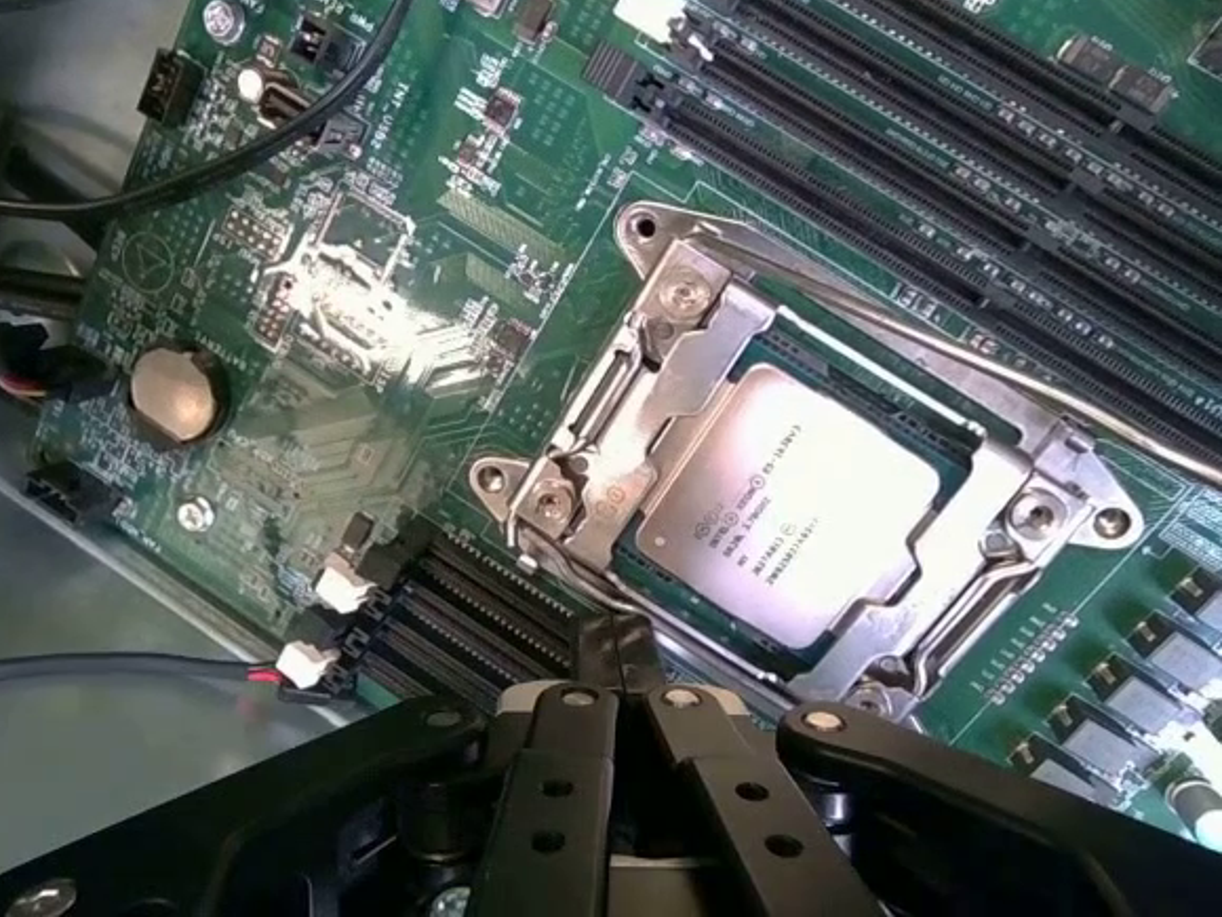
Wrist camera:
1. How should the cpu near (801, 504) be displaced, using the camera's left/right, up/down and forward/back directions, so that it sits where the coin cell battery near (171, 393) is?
left by 12.2 centimeters; up by 2.0 centimeters; forward by 2.8 centimeters
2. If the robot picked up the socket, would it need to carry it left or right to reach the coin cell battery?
left
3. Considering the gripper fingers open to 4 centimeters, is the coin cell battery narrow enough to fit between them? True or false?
true
